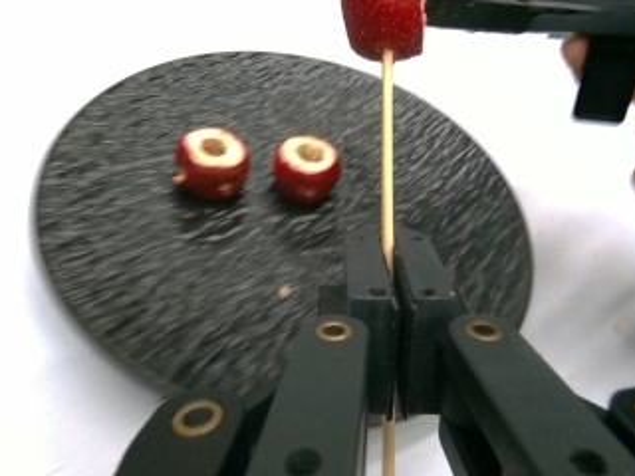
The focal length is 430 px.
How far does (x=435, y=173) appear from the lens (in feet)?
0.736

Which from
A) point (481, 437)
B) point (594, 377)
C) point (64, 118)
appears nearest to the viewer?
point (481, 437)

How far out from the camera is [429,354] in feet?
0.249

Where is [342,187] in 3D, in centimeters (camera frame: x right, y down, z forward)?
(1.2, -2.5, 21.2)

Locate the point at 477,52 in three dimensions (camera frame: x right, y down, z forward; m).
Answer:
(0.138, -0.160, 0.364)

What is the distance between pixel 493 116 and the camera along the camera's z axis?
0.303 metres

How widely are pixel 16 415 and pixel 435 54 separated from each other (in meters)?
0.349

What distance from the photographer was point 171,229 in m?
0.174

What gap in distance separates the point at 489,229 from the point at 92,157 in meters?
0.177

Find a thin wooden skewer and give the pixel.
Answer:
(385, 149)

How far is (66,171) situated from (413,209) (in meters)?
0.150

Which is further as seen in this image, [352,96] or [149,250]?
[352,96]

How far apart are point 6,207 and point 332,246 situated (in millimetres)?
133

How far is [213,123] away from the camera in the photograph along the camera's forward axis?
0.217 m

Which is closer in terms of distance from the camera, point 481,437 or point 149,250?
point 481,437

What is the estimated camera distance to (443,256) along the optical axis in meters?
0.191

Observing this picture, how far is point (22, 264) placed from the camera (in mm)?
165

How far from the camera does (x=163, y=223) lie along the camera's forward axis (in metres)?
0.174
